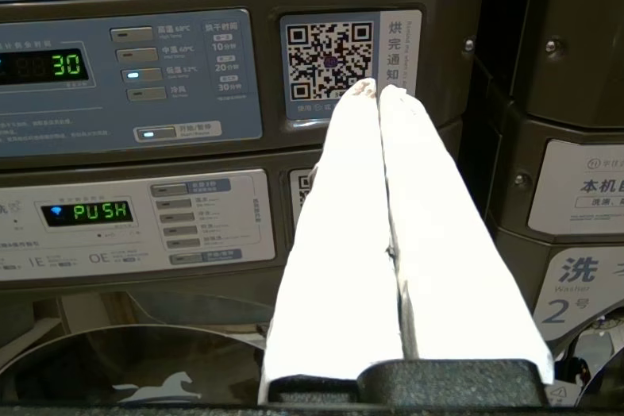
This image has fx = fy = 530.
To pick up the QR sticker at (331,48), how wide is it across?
0.062 metres
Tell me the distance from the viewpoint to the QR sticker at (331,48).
0.377 metres
